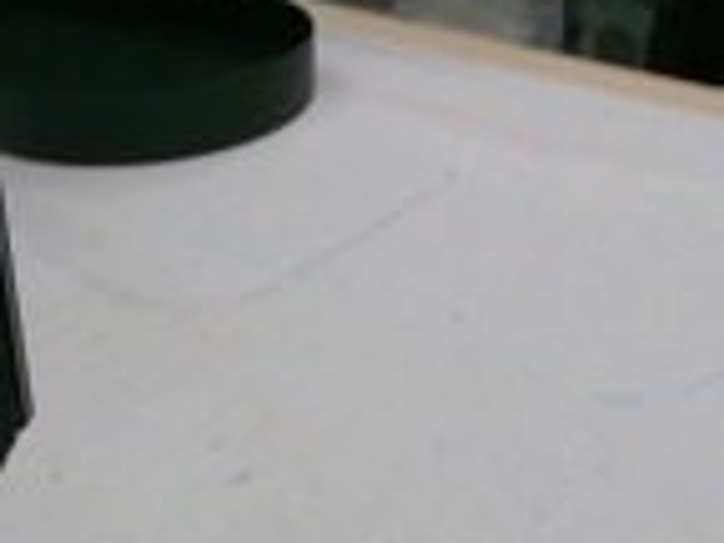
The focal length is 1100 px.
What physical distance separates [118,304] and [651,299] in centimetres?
16.1

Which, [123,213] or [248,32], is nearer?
[123,213]

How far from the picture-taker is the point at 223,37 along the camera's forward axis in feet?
1.792

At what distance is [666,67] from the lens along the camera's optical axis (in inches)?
66.66

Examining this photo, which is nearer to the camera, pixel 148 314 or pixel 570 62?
pixel 148 314

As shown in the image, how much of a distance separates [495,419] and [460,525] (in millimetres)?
39

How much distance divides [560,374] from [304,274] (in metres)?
0.093

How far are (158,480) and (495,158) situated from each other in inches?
8.05

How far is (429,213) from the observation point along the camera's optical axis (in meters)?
0.383

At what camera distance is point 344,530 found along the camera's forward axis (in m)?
0.250

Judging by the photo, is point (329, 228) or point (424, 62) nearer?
point (329, 228)

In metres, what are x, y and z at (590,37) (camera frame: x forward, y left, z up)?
(1.705, -0.366, 0.374)

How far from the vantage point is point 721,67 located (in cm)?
182.3

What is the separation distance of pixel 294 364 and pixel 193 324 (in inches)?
1.47

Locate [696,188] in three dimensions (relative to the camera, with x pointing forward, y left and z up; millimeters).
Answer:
(390, -122, 30)

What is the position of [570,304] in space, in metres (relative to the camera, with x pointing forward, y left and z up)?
(0.327, -0.063, -0.009)

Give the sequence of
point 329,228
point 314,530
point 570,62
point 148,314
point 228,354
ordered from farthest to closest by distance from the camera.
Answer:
1. point 570,62
2. point 329,228
3. point 148,314
4. point 228,354
5. point 314,530

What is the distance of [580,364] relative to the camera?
30.0 centimetres

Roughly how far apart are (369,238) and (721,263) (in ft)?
0.376

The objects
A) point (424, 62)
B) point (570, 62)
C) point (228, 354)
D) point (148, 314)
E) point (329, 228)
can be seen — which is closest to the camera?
point (228, 354)

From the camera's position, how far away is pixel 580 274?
0.342m

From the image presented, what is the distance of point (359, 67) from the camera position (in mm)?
519

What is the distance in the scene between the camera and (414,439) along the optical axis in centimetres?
27.6
